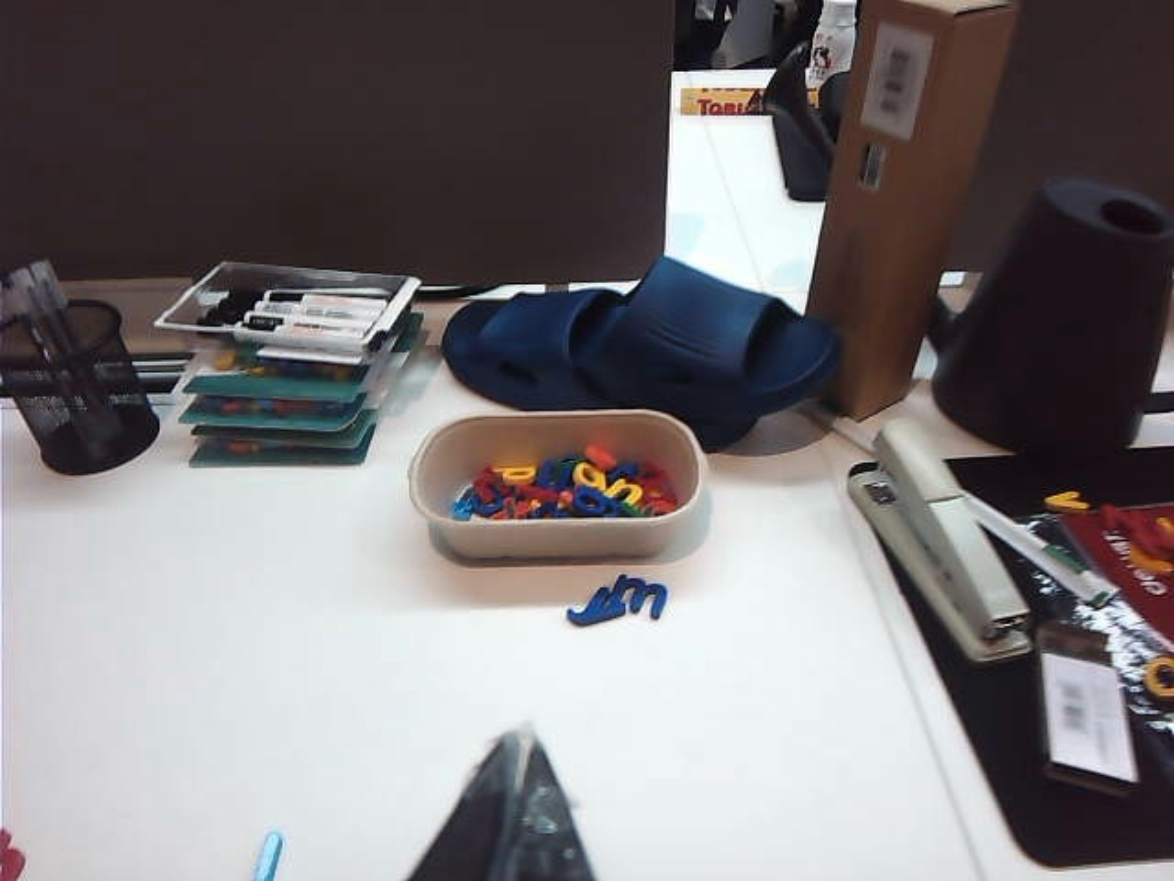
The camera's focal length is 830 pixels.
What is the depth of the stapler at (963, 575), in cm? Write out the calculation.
Physical span ~ 14.9 cm
Opposite edges: (875, 448), (1019, 654)
Apparent span = sqrt((1019 - 875)**2 + (654 - 448)**2) = 251 px
Depth = focal length * physical span / apparent span = 830 * 14.9 / 251 = 49.3 cm
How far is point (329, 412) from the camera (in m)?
0.62
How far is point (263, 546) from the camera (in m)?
0.56
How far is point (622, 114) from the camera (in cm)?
69.6
